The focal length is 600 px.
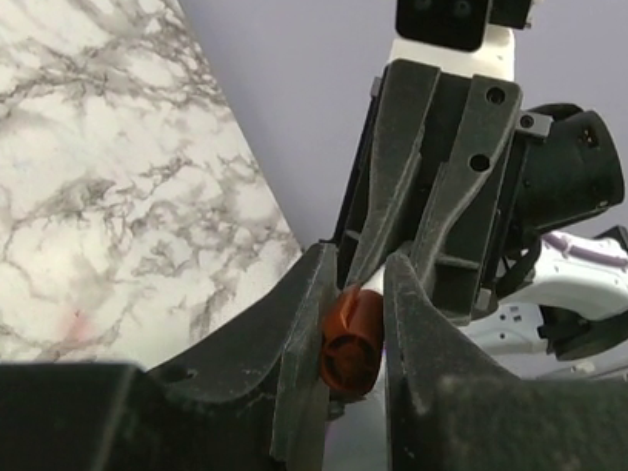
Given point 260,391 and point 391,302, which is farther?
point 391,302

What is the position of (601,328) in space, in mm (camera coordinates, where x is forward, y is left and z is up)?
(537, -265, -87)

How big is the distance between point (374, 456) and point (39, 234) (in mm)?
556

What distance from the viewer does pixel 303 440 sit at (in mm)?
93

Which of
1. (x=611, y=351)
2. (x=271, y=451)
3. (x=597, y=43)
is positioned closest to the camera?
(x=271, y=451)

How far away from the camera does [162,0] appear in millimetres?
854

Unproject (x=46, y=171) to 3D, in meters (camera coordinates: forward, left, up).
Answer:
(0.582, 0.246, 0.060)

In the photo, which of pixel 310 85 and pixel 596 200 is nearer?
pixel 596 200

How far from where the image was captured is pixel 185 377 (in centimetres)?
7.4

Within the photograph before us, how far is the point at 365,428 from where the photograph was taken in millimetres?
880

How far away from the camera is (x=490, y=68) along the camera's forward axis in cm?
26.4

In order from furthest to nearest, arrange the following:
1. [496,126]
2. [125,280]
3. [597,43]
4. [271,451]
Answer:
[597,43] → [125,280] → [496,126] → [271,451]

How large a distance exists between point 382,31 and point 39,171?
19.24 inches

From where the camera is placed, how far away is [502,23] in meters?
0.265

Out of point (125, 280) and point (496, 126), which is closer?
point (496, 126)

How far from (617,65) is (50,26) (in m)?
0.678

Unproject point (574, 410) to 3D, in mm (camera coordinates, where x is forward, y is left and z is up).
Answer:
(33, -14, -10)

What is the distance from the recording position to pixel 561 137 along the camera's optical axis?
32.4cm

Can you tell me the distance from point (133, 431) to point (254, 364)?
4.3cm

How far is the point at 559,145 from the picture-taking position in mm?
324

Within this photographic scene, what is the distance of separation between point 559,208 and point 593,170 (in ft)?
0.094

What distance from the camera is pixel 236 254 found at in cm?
78.8

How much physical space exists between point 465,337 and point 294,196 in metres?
0.866
